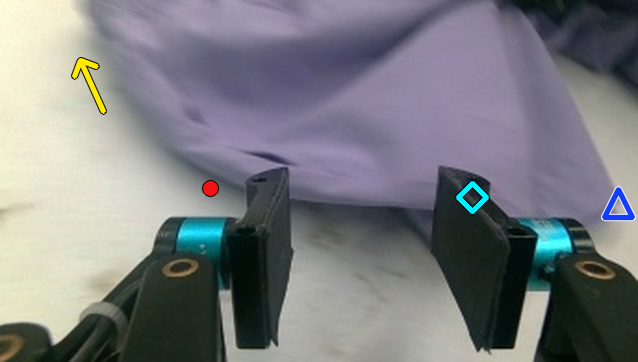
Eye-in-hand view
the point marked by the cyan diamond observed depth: 8.9cm
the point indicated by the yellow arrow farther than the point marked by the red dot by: 4.3cm
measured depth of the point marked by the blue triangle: 17.9cm
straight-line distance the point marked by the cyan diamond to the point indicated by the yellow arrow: 19.9cm
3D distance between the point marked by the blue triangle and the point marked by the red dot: 18.1cm
